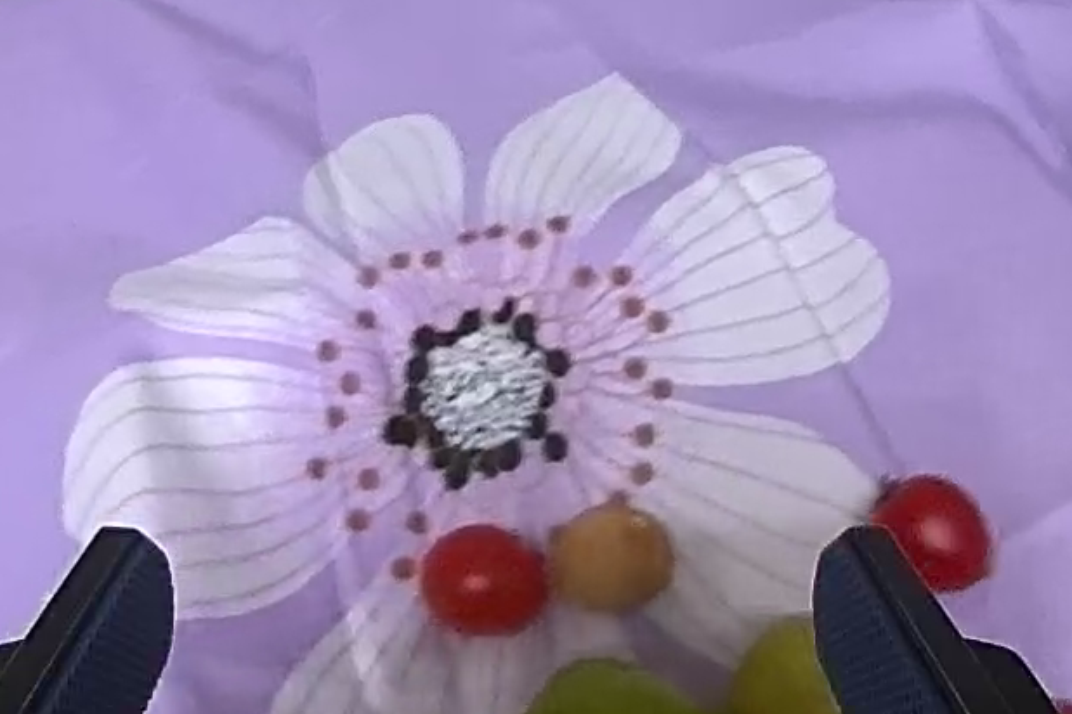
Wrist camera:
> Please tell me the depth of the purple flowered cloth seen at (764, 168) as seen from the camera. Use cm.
Approximately 31.0 centimetres.
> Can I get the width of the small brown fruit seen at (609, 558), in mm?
Approximately 29 millimetres.
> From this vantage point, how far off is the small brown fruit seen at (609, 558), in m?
The small brown fruit seen at (609, 558) sits about 0.235 metres away.
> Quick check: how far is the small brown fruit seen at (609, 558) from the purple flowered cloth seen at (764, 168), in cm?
The distance is about 13.2 centimetres.
